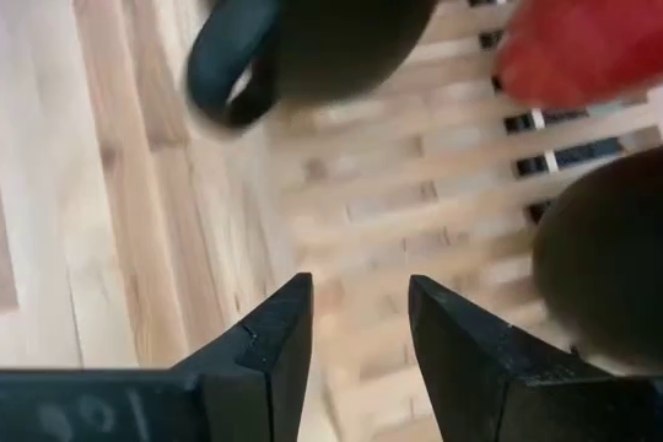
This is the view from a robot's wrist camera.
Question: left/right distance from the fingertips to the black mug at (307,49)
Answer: Left: 17 millimetres

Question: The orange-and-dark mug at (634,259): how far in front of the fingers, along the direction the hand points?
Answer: Around 45 millimetres

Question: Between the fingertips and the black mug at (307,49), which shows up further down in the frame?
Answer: The fingertips

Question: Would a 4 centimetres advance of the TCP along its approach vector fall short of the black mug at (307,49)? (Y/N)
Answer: Y

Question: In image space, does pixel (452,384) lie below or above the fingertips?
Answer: Below

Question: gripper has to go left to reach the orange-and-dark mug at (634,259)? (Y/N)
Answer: N

